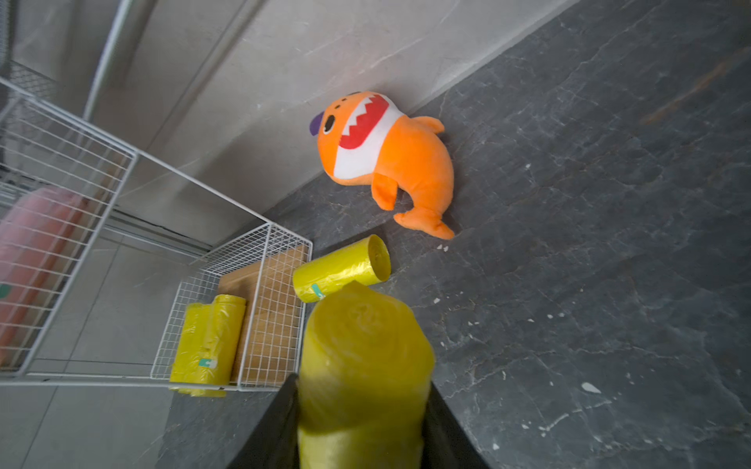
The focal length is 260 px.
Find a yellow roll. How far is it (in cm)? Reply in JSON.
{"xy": [361, 262], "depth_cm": 29.1}
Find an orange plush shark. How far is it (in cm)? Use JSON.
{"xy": [381, 149], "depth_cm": 29.8}
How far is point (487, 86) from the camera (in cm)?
32.2
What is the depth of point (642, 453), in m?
0.156
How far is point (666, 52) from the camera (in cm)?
21.9
